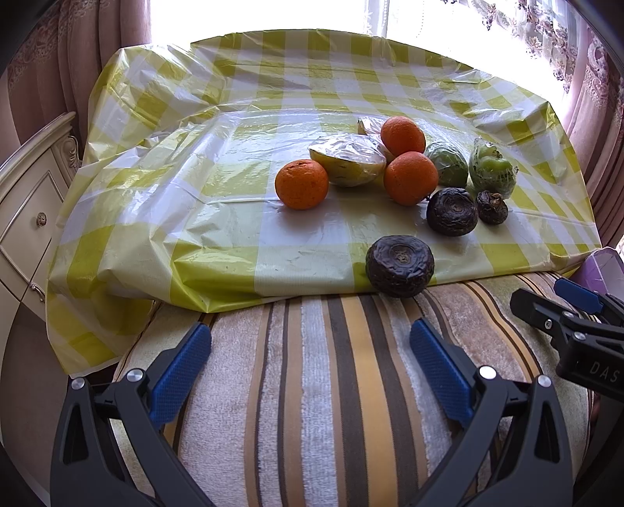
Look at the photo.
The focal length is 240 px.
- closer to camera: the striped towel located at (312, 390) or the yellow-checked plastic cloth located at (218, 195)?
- The striped towel.
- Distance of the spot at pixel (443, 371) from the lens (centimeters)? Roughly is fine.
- 7 centimeters.
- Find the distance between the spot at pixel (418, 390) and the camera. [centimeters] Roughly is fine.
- 8 centimeters.
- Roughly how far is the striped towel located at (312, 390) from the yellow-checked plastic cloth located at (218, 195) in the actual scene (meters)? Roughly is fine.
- 0.16 meters.
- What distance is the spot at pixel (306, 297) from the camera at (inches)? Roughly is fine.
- 5 inches.
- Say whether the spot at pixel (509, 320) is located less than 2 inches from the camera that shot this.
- No.
